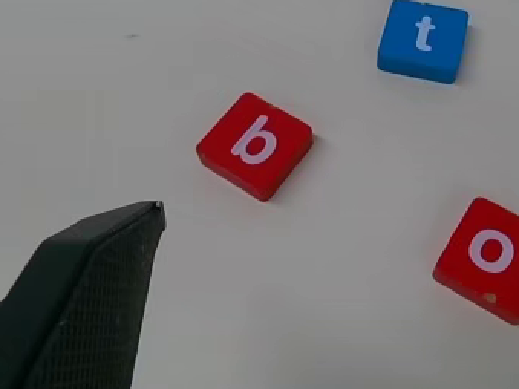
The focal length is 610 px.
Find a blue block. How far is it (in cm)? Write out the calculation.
Location: (423, 45)
Edges: (383, 32), (463, 48)
Span in the image = sqrt((463 - 383)**2 + (48 - 32)**2) = 82 px
Real span ~ 3.0 cm
Depth = focal length * real span / span in the image = 610 * 3.0 / 82 = 22.3 cm
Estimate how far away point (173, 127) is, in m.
0.224
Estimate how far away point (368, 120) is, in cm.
22.2
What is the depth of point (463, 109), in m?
0.221
